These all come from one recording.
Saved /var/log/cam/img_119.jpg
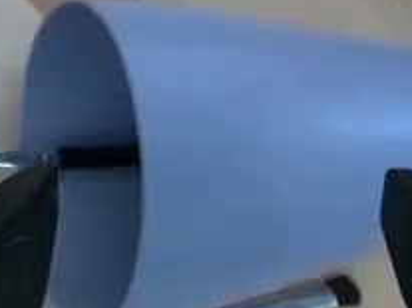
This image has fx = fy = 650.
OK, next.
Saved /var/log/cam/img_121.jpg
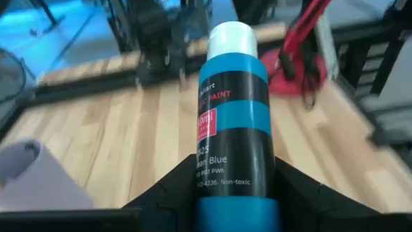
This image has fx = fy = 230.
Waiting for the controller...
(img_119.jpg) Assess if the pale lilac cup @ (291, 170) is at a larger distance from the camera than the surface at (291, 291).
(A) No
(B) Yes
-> (A)
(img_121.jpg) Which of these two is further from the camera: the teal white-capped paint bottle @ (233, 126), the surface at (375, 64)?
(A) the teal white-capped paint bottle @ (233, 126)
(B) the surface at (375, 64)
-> (B)
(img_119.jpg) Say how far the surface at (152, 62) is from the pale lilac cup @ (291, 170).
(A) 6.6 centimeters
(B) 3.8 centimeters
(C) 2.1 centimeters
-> (B)
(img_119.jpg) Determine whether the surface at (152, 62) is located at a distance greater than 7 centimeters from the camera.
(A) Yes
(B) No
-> (A)
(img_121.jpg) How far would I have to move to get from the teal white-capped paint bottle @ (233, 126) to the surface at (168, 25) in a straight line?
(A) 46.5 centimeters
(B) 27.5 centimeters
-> (A)
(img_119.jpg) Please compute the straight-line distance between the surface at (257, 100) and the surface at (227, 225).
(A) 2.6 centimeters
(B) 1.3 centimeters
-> (A)
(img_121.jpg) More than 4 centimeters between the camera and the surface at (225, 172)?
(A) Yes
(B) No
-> (A)
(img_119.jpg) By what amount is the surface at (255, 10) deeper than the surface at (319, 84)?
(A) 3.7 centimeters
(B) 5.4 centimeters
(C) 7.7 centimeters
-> (C)
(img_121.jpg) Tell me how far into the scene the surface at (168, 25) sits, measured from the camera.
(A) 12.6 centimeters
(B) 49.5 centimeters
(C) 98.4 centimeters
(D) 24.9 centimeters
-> (B)
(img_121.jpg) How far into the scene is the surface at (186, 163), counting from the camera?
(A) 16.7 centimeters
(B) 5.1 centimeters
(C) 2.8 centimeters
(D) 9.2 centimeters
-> (D)
